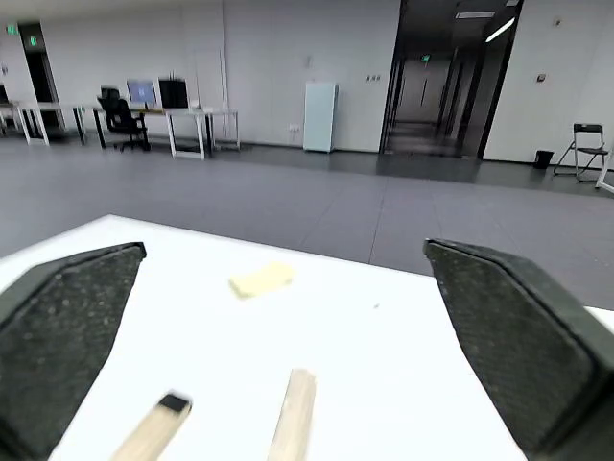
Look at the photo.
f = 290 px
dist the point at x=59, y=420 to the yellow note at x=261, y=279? 15.7 inches.
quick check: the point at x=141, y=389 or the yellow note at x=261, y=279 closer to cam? The point at x=141, y=389.
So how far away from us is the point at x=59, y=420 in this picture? 2.4 inches.
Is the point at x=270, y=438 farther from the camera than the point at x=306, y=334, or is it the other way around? The point at x=306, y=334.
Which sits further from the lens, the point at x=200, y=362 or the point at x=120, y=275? The point at x=200, y=362.
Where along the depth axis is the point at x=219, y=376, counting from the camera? 11.2 inches.
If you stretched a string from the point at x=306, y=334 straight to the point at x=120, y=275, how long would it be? 11.4 inches.
